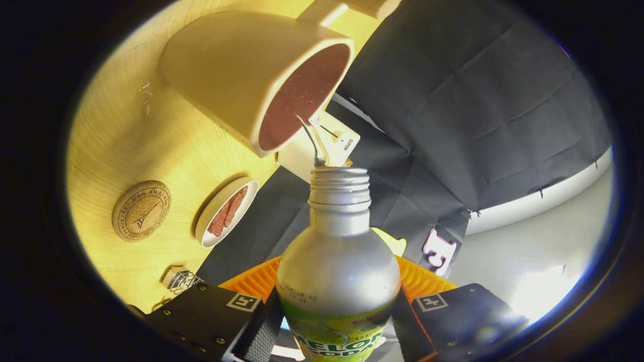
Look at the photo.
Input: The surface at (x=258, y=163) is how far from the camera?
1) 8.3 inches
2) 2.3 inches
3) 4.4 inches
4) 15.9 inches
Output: 4
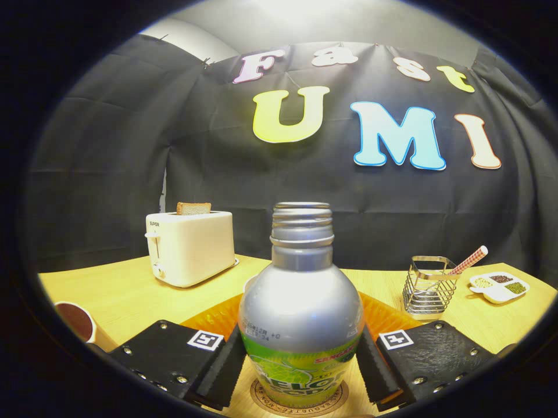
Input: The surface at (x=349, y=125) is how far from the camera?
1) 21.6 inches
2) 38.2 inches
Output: 1
